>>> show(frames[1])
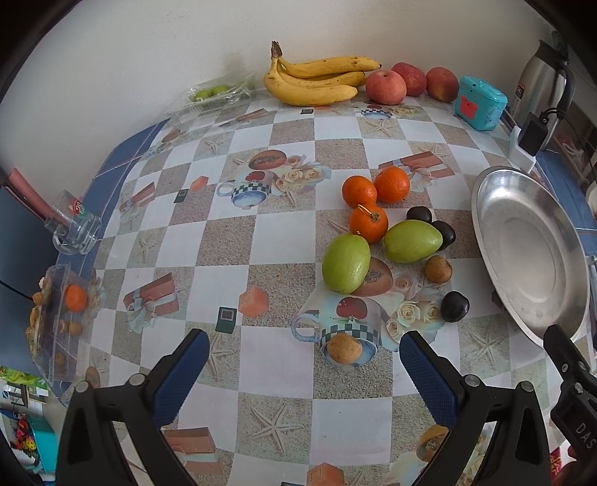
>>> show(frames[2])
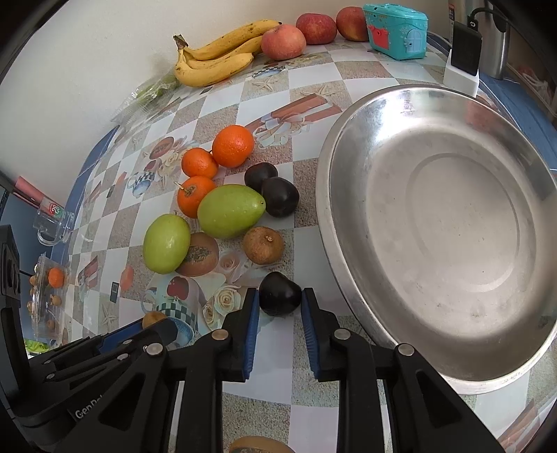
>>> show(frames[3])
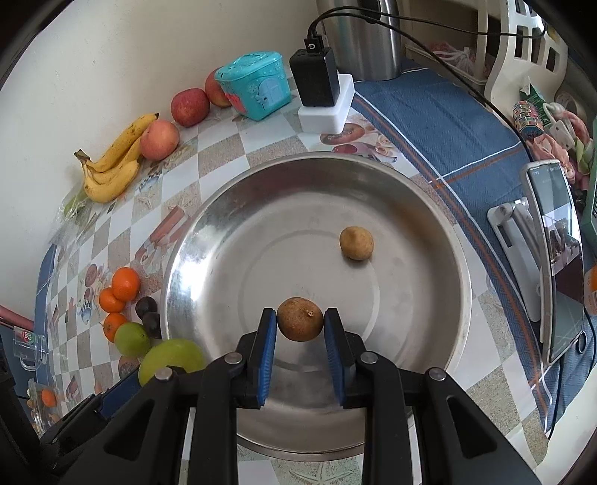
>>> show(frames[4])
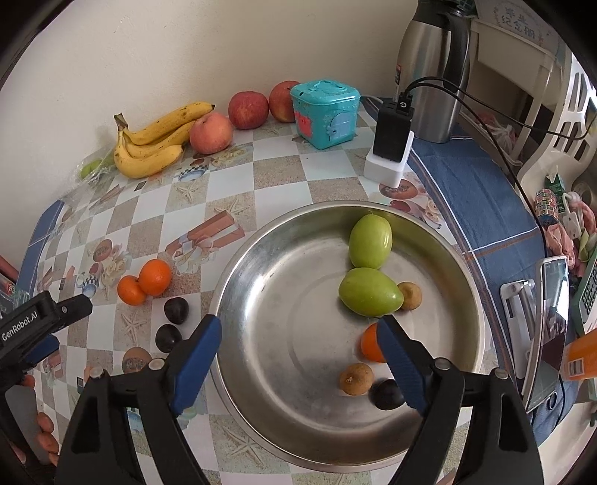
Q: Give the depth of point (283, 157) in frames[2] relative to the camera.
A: 17.5 cm.
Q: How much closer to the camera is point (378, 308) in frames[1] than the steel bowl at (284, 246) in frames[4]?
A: 2.9 cm.
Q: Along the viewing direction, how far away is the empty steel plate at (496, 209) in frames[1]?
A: 20.3 cm.
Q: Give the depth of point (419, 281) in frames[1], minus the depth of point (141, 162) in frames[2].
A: -7.8 cm.
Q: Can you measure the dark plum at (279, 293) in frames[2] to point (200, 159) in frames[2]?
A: 13.0 cm.
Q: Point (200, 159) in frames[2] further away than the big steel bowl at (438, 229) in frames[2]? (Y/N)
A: Y.
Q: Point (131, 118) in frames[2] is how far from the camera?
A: 37.6 cm.
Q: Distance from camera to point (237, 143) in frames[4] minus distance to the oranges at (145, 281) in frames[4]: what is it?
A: 14.3 cm.
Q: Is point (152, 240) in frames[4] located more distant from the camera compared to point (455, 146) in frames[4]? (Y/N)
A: N.
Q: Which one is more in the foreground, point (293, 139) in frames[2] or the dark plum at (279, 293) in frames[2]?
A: The dark plum at (279, 293) in frames[2].
